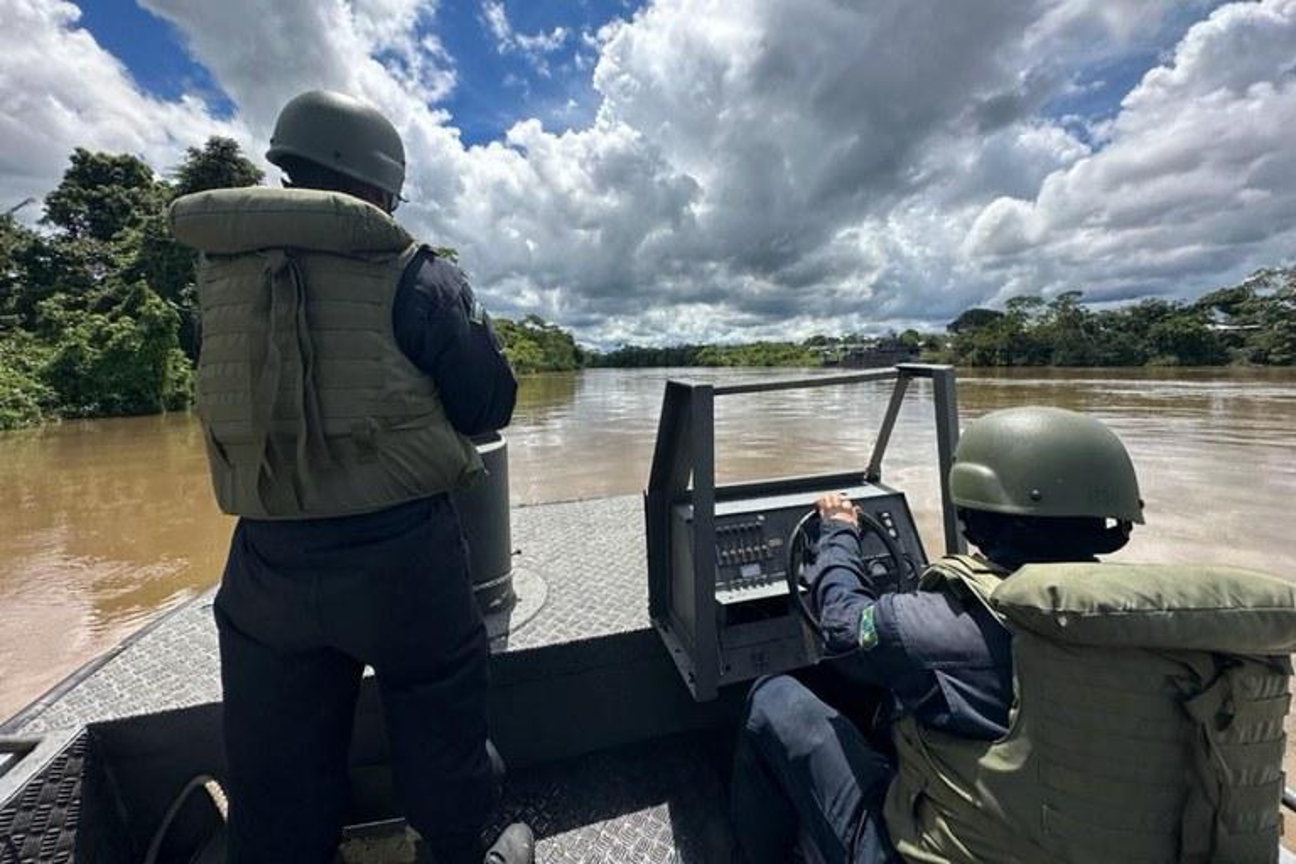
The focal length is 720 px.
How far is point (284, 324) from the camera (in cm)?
109.6
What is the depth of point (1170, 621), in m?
0.808
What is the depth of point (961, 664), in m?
0.998
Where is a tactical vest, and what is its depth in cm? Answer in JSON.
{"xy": [309, 360], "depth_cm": 110.5}
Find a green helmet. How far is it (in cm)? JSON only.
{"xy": [1045, 466], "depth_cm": 110.8}
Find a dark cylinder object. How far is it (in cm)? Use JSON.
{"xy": [488, 525], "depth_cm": 170.3}
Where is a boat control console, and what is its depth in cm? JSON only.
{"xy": [766, 534], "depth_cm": 163.7}
